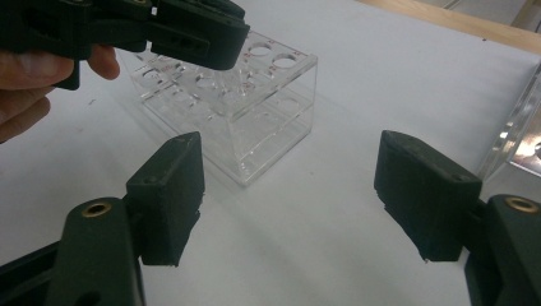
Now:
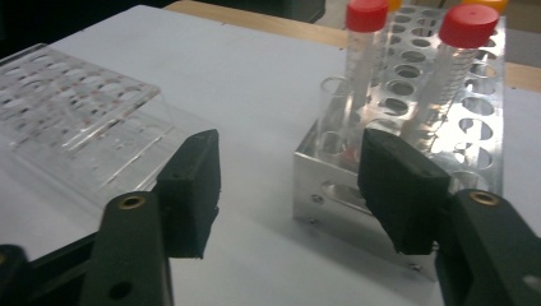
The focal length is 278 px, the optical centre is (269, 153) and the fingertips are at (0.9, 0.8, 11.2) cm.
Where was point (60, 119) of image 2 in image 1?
[215, 79]
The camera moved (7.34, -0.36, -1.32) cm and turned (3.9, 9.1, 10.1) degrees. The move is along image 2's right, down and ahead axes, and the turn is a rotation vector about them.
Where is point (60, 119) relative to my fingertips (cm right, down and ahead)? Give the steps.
In image 1: (215, 79)
Lens distortion: small
Corrected for the turn = (215, 79) rotated by (-3.9, -9.1, -10.1) degrees = (158, 111)
Shift in x = 158 − 60 = 98 px
Pixels from centre = 158 − 269 = -111 px
Depth = (focal length × move right − pixels from centre × move ahead) ÷ shift = (278 × 7.34 − (-111) × (-1.32)) ÷ 98 = (2040.52 − 146.52) ÷ 98 = 1894 ÷ 98 = 19.3 cm
Right of the camera ≈ -14.7 cm
Down from the camera ≈ -2.4 cm
Offset = (right, down, depth) − fingertips = (-14.7, -2.4, 19.3) − (0.9, 0.8, 11.2) = (-15.6, -3.2, 8.1) cm
Would the fingertips close on that exact spot? no
